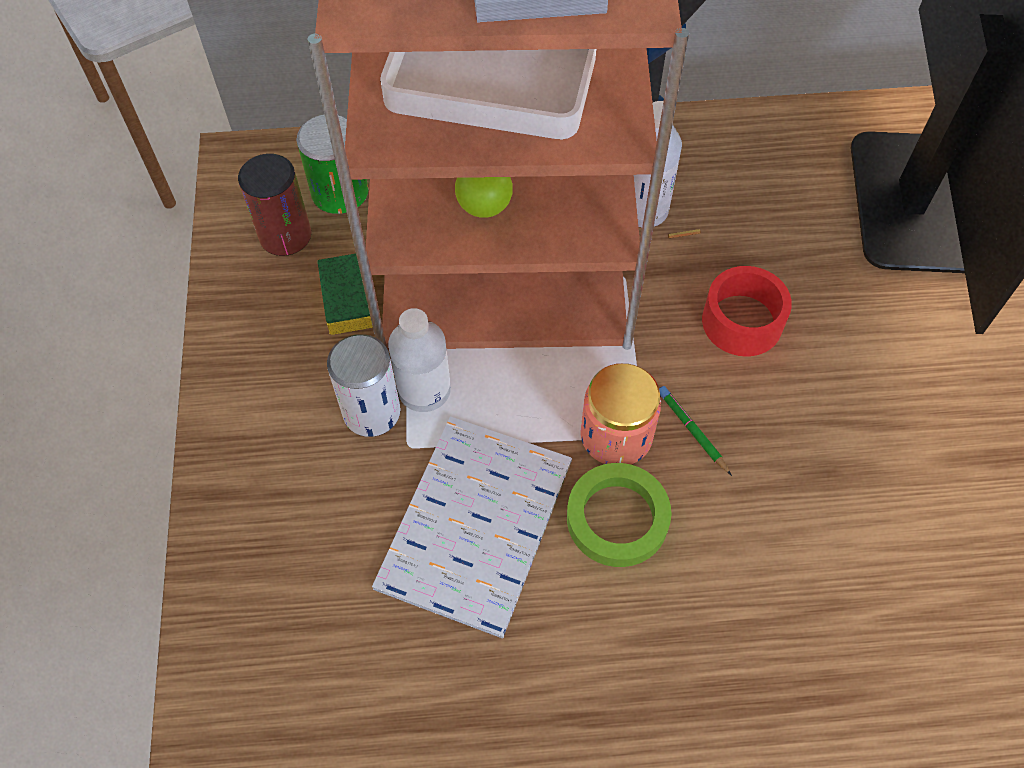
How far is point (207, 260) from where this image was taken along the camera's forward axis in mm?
1313

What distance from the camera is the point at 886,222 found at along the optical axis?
1.324 meters

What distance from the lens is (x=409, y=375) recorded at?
1134 mm

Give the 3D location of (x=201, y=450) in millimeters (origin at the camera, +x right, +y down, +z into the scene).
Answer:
(-350, 75, 1186)

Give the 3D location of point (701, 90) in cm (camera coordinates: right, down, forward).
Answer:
(30.2, -46.8, 167.4)

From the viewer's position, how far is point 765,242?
1.322 meters

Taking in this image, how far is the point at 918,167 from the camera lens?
1286 millimetres

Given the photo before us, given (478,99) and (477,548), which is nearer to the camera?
(478,99)

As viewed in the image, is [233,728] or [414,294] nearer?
[233,728]

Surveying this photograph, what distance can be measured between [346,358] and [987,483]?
2.345 ft

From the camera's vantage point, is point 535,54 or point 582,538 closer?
point 535,54

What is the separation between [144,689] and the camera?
6.000 feet

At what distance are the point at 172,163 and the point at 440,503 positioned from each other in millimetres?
1575

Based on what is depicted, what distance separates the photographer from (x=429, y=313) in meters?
1.254

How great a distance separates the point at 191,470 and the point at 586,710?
1.658 feet

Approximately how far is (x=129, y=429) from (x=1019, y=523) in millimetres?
1607

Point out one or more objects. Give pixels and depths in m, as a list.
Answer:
- sponge [343,294]: 1.249 m
- pen [693,428]: 1.185 m

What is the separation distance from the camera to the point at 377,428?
3.851 feet
